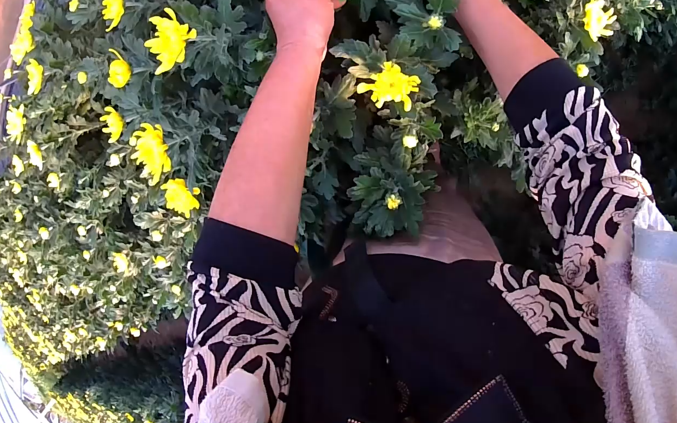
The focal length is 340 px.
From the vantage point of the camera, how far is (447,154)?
1.130 meters

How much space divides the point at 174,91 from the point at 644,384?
60.8cm

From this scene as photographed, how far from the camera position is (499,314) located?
0.229 meters

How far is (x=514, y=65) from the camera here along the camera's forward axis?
0.869 ft

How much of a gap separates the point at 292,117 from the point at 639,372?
320mm

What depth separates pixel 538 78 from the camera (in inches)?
9.61

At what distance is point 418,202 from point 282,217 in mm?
175

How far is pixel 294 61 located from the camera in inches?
11.35

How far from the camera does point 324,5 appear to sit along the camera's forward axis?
11.70 inches

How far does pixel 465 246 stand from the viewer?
0.431 metres

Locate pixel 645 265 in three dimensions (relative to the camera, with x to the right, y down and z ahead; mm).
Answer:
(177, 35, 133)

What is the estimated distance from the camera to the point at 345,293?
1.111ft

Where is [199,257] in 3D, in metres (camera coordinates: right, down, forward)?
(-0.114, 0.037, 0.256)

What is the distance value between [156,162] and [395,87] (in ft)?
0.983

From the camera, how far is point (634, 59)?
74.5 centimetres

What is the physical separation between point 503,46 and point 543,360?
0.279 metres

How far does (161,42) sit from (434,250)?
0.407 metres

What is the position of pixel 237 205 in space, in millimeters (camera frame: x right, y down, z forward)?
(-83, -5, 266)
